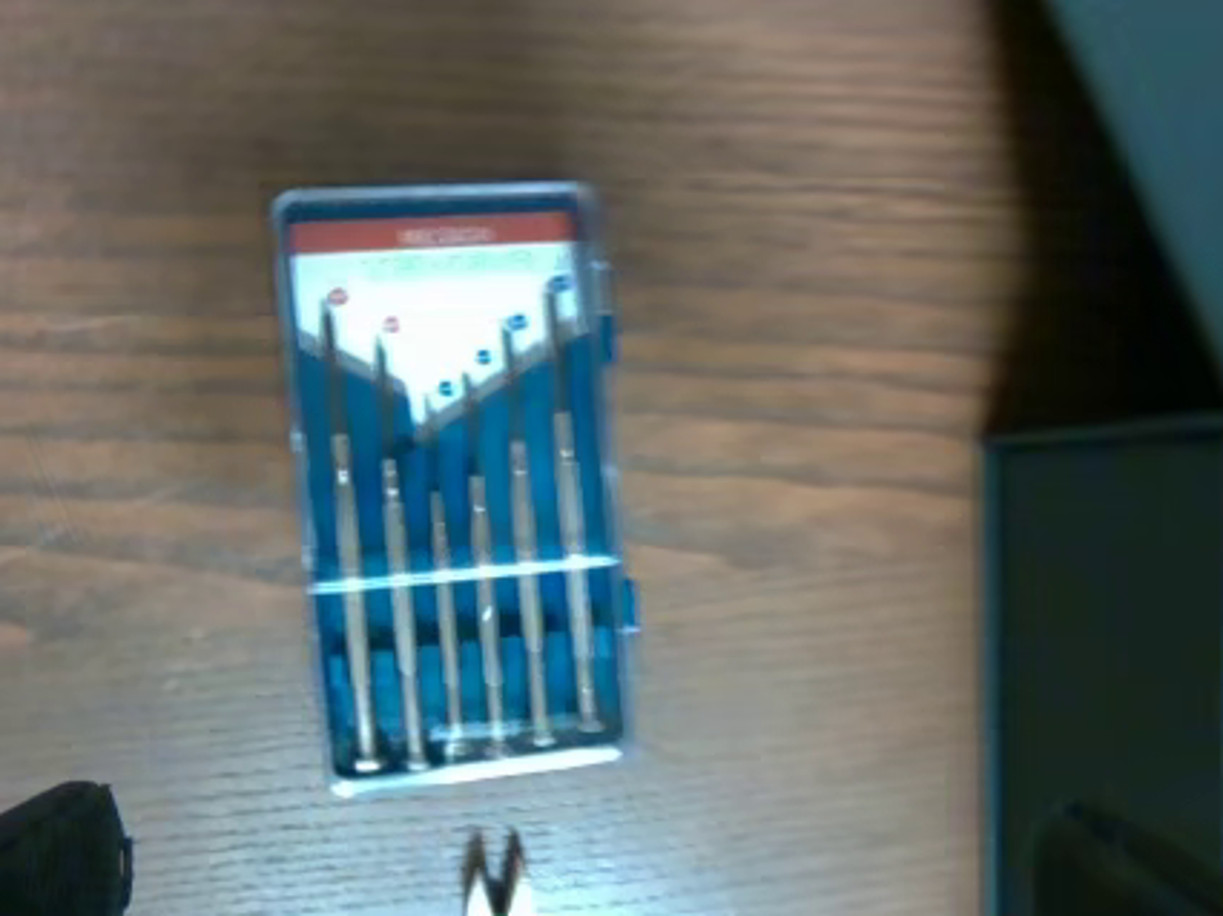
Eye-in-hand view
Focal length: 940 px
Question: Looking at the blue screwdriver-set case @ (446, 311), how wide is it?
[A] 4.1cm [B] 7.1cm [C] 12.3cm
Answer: B

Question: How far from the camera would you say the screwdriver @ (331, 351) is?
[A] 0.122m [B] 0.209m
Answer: B

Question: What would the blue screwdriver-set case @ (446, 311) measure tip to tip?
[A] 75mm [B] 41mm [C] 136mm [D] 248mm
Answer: C

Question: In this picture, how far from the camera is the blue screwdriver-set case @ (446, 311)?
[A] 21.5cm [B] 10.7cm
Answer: A

